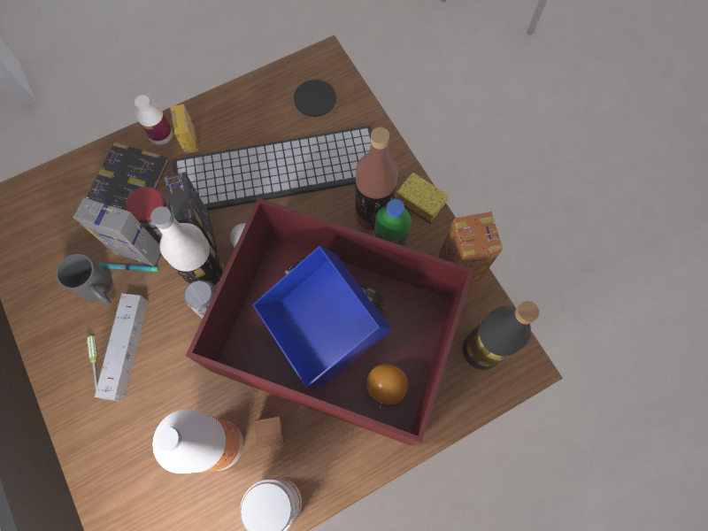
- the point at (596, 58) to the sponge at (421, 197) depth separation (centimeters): 108.9
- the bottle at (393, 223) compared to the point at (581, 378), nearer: bottle at (393, 223)
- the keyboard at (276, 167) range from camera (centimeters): 119.8
